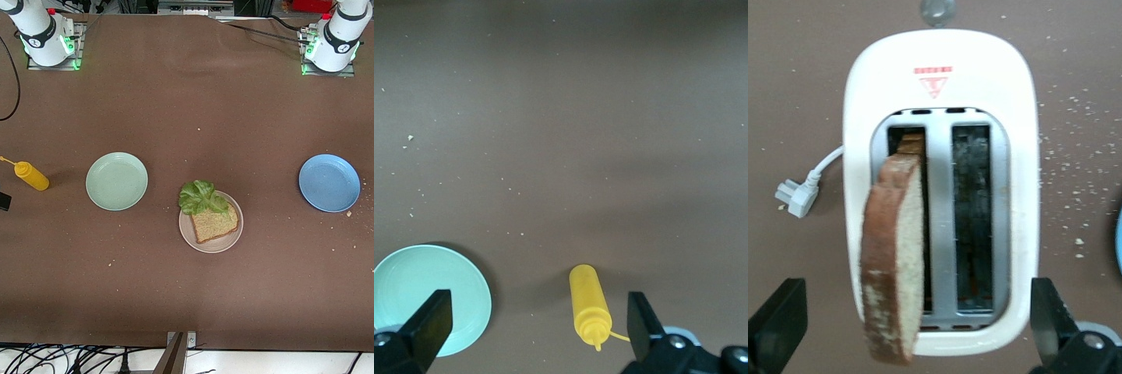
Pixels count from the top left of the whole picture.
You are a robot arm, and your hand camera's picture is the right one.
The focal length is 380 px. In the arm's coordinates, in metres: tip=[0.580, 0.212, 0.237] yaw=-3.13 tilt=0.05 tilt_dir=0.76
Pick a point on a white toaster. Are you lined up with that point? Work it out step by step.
White toaster: pixel (940, 79)
Going straight down, the gripper lands at: (933, 220)
Error right in the picture ≈ 0.007 m
Error up in the picture ≈ 0.092 m
Picture right, in the arm's axes = (cos(yaw), sin(yaw)) = (cos(-3.13), sin(-3.13)) = (-1.000, -0.012)
Picture up, in the arm's axes = (-sin(yaw), cos(yaw)) = (0.012, -1.000)
Move = error right × picture right + error up × picture up = 0.007 × (-1.000, -0.012) + 0.092 × (0.012, -1.000) = (-0.006, -0.092) m
Goal = tip + move = (0.580, 0.212) + (-0.006, -0.092) = (0.574, 0.120) m
Distance to move = √((-0.006)² + (-0.092)²) = 0.092 m
Lined up (within 0.02 m)? 0.092 ≥ 0.02, so no
